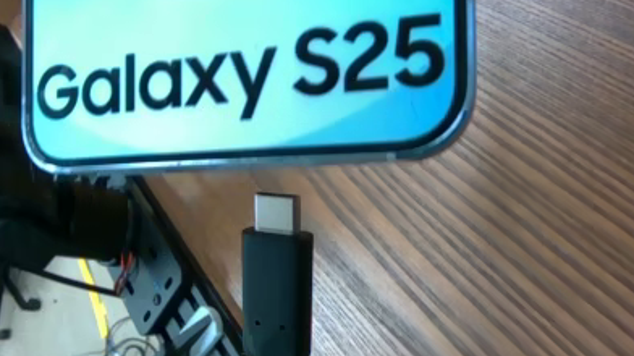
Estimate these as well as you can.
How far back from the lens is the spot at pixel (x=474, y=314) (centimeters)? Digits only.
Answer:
27
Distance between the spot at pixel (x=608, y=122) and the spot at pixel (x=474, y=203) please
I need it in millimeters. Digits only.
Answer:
72
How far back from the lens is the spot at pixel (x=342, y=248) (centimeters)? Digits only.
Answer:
33
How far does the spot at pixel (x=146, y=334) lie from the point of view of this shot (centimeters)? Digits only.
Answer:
38
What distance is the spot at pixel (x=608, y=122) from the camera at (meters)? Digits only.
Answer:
0.26
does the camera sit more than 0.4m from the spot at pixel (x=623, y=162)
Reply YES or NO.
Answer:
NO
